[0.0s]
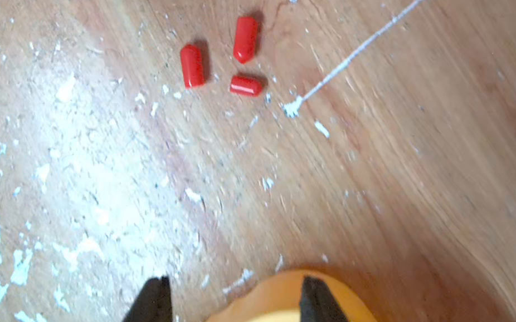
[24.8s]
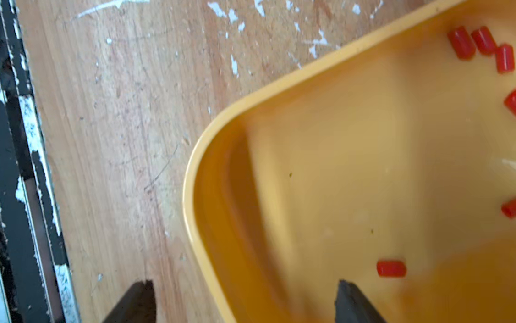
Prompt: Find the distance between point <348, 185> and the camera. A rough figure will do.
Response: 9 in

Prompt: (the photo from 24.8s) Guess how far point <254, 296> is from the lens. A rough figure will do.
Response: 8 in

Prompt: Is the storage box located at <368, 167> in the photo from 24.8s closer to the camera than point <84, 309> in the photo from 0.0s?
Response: yes

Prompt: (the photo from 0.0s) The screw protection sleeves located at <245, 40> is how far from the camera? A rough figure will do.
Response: 8 in

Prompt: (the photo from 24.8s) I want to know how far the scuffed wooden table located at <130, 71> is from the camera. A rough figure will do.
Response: 8 in

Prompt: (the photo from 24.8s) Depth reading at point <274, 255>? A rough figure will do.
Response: 9 in

